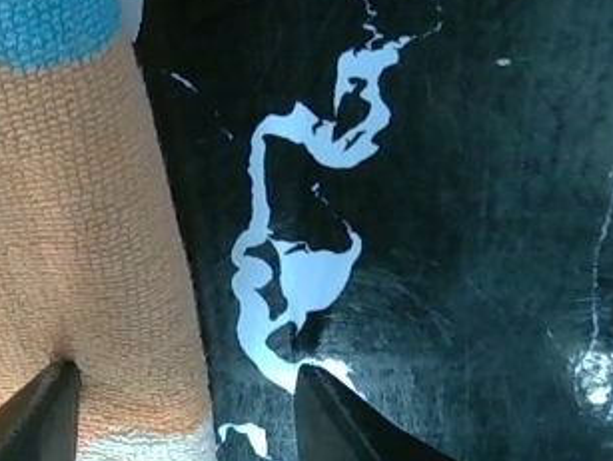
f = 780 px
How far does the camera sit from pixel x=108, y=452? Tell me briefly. 14.8 cm, roughly.
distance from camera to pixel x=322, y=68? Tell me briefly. 12.5 cm, roughly.
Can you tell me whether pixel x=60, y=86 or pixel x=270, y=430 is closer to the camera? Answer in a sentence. Pixel x=60, y=86 sits closer.
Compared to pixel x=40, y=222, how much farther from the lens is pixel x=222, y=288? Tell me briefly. 3.0 cm.
